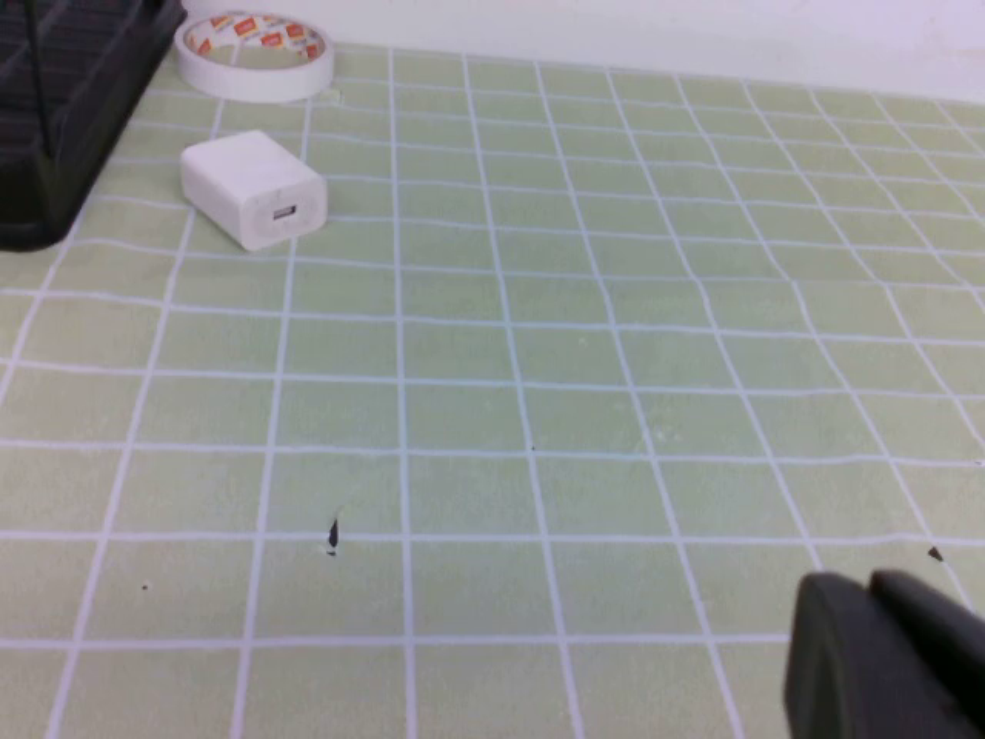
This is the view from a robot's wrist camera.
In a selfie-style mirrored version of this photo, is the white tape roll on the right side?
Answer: Yes.
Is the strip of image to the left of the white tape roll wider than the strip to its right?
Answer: No.
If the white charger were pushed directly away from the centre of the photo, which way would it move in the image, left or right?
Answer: Left.
